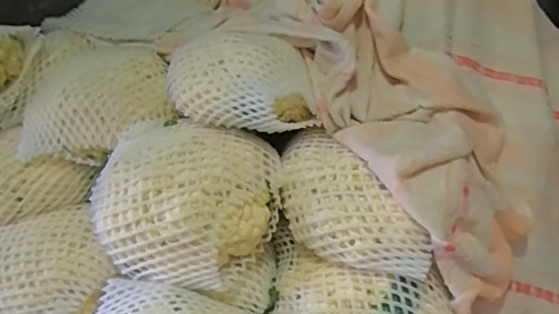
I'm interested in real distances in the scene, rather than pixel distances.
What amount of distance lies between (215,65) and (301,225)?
206 mm

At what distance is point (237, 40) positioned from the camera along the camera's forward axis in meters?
0.59

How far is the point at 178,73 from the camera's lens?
1.911 feet

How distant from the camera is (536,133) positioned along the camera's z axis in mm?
634

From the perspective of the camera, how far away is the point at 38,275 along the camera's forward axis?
0.57 m

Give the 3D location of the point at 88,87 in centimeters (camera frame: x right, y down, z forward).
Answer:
(-24.5, -9.0, 63.2)

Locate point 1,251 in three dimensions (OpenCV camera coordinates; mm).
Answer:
(-334, 113, 592)

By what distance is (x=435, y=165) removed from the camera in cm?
50.3

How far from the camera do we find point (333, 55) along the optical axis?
575 millimetres

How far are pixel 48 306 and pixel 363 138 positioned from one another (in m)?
0.41

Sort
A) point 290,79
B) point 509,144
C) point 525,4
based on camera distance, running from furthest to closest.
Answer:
1. point 525,4
2. point 509,144
3. point 290,79

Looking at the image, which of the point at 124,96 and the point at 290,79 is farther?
the point at 124,96

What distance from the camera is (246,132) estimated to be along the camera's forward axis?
59.5cm

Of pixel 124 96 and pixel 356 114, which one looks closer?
pixel 356 114

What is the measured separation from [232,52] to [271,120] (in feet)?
0.32

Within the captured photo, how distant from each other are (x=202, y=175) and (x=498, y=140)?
364mm

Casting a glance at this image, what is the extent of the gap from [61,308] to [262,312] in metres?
0.23

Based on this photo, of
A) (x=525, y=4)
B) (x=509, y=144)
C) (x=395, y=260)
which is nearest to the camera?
(x=395, y=260)

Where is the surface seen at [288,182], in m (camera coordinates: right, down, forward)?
(0.010, 0.028, 0.553)

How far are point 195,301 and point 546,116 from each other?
0.51 metres

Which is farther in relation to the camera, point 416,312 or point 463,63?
point 463,63

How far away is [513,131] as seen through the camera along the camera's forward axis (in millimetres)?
617

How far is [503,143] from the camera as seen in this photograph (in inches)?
23.98
